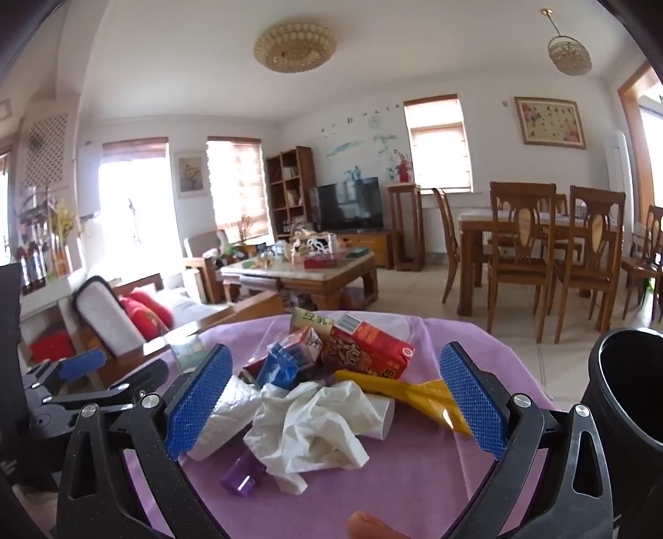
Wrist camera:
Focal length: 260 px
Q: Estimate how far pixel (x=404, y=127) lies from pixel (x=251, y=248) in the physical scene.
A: about 299 cm
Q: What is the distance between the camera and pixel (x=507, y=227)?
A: about 136 cm
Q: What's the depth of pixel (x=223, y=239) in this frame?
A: about 382 cm
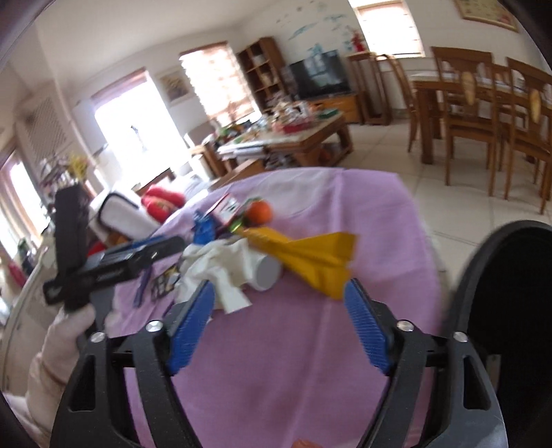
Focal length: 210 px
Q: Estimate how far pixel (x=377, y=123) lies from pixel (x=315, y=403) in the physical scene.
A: about 353 cm
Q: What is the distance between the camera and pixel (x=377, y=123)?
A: about 274 cm
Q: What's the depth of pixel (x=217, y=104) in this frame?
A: about 364 cm
